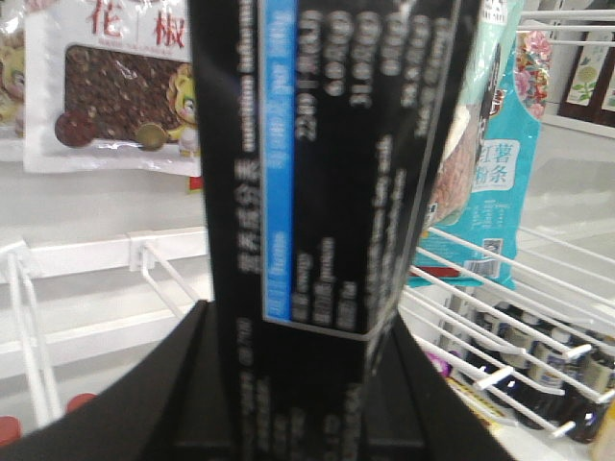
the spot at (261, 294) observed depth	2.5 inches
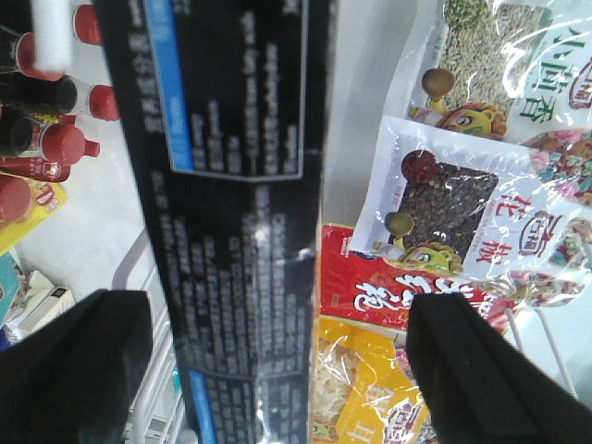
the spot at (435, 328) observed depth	3.7 inches
